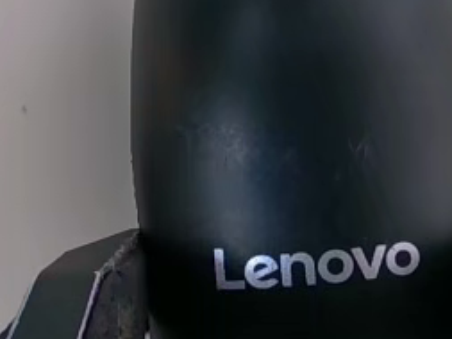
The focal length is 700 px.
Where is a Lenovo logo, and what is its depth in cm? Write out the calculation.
Pixel: (265, 272)
Edges: (215, 269), (419, 262)
Span in pixels = √((419 - 215)² + (269 - 262)²) = 204 px
Physical span ≈ 2.6 cm
Depth = focal length · physical span / span in pixels = 700 · 2.6 / 204 = 8.9 cm
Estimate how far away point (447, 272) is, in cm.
9.1
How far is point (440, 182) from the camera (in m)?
0.093
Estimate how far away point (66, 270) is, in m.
0.079
